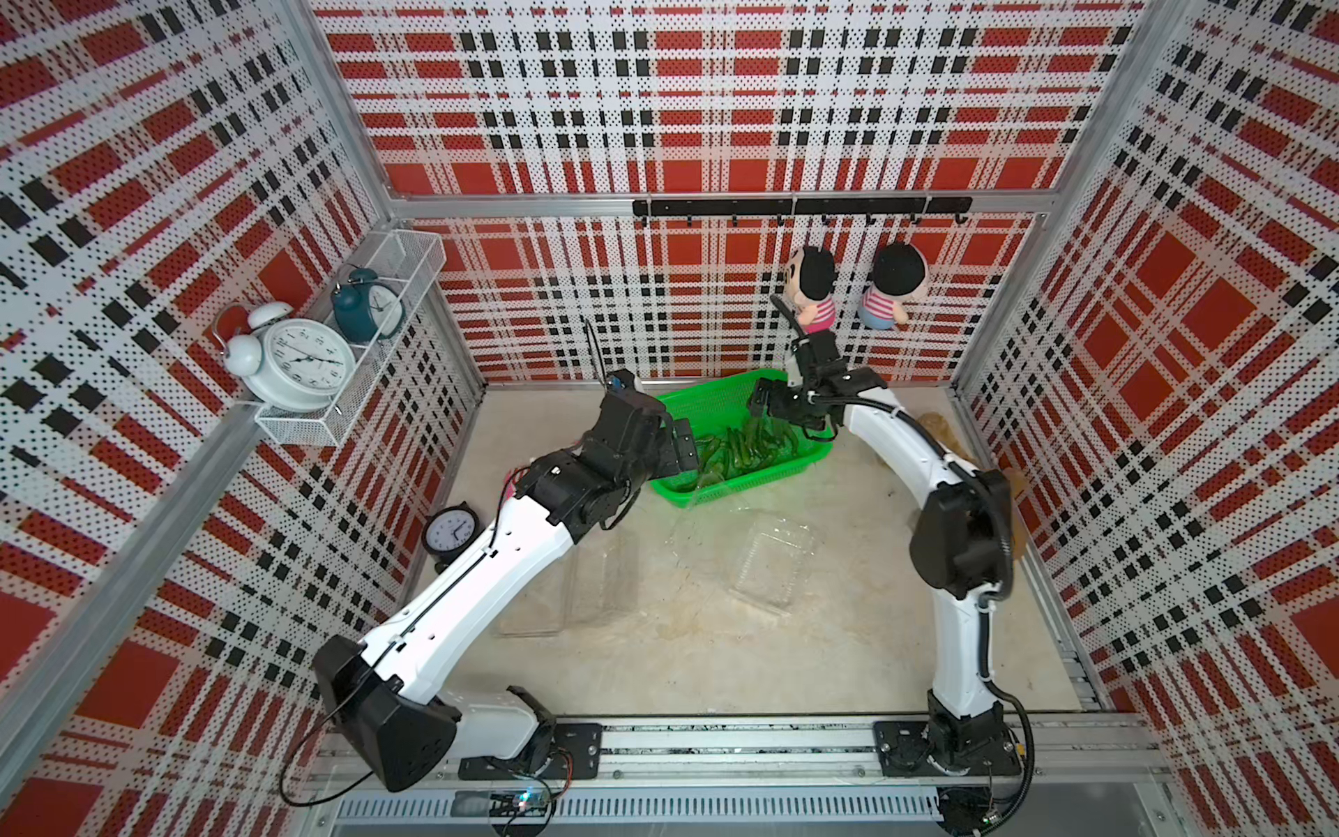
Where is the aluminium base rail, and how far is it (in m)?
(656, 780), 0.735 m
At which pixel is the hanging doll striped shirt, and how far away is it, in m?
(899, 272), 0.940 m
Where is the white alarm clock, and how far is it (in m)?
(284, 363), 0.623 m
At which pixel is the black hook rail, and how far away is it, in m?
(867, 208), 0.915 m
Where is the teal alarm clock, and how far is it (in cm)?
(366, 308), 72.4 cm
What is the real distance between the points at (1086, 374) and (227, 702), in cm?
133.1
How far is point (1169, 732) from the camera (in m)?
0.736
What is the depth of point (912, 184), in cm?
90.9
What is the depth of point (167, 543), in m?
0.517
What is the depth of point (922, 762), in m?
0.733
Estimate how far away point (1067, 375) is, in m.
0.931
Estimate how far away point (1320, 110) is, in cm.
55.1
